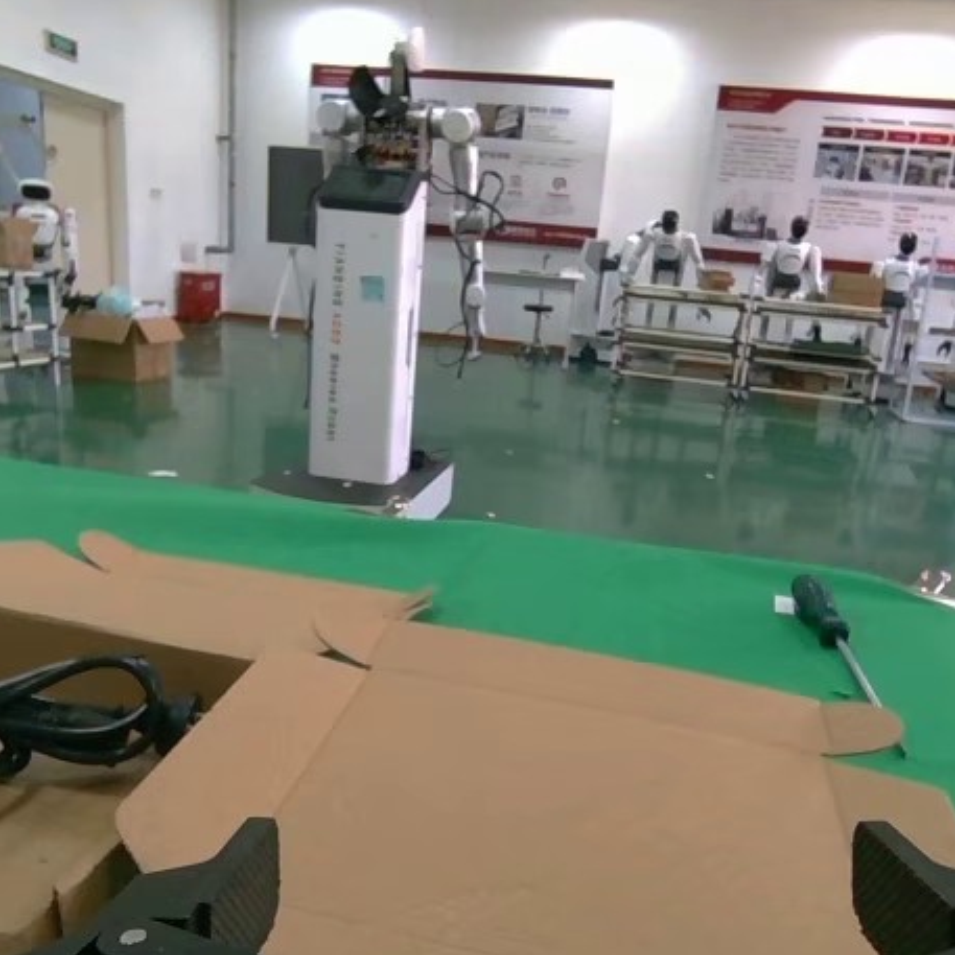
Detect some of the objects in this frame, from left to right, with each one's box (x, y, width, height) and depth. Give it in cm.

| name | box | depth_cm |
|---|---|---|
| white humanoid robot | [13, 178, 66, 146] | 498.8 |
| brown cardboard box | [63, 311, 121, 71] | 506.0 |
| red box | [176, 272, 46, 50] | 703.9 |
| white humanoid robot | [257, 29, 247, 489] | 239.2 |
| white poster board | [309, 65, 305, 184] | 656.1 |
| metal shelf rack | [612, 284, 136, 109] | 644.7 |
| white humanoid robot | [621, 209, 83, 117] | 636.6 |
| metal shelf rack | [738, 299, 154, 113] | 612.2 |
| white humanoid robot | [752, 217, 73, 122] | 637.7 |
| brown cardboard box | [828, 272, 56, 37] | 622.0 |
| white humanoid robot | [871, 232, 59, 142] | 595.0 |

